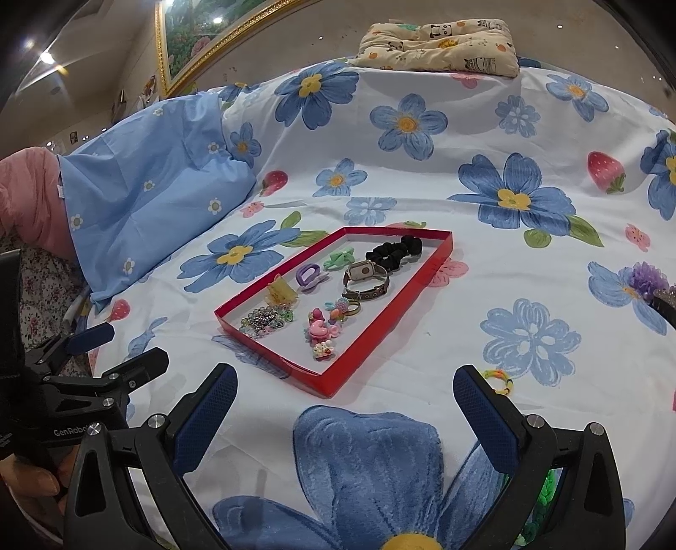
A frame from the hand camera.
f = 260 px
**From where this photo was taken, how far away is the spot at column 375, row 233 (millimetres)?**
449 mm

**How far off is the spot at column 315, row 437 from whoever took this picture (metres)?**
0.148 m

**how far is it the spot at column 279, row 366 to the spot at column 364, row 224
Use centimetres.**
37.1 cm

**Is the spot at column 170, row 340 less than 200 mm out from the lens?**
no

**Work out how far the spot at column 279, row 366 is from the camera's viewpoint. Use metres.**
0.227 m

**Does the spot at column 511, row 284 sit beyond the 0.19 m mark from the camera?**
yes

